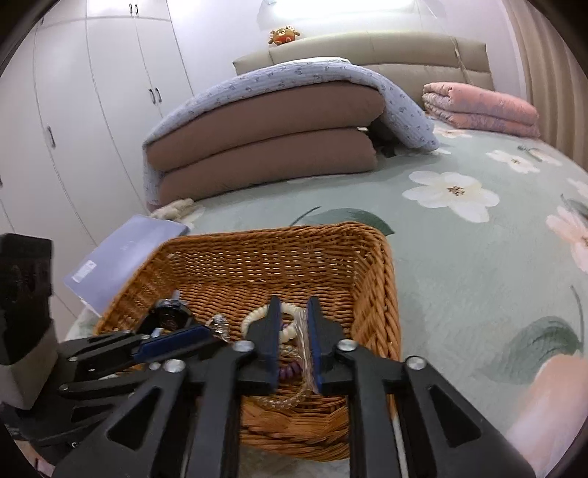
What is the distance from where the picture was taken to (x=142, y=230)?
41.3 centimetres

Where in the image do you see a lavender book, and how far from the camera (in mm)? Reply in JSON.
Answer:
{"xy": [125, 257], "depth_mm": 349}

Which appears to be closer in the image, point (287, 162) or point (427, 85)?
point (287, 162)

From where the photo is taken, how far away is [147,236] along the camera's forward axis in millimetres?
400

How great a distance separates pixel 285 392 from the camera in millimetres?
146

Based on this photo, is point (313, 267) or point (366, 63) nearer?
point (313, 267)

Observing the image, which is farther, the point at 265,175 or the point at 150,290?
the point at 265,175

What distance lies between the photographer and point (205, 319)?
0.740 ft

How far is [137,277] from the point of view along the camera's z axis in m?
0.234

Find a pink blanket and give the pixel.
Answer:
(478, 107)

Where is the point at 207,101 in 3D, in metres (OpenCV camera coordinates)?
(-0.205, -0.341, 0.430)

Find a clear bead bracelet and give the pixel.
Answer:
(303, 331)

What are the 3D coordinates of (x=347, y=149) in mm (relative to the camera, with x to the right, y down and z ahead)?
(118, -208, 451)

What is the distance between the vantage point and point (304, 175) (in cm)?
50.6

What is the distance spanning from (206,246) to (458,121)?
1.112 meters

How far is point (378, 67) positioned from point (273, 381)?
5.324 ft

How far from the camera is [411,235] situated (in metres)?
0.270

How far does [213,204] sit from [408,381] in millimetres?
545

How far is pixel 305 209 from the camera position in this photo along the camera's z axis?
393 mm

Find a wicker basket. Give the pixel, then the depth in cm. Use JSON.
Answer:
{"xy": [382, 279], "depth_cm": 14.8}

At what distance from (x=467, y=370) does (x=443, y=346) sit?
0.034 metres
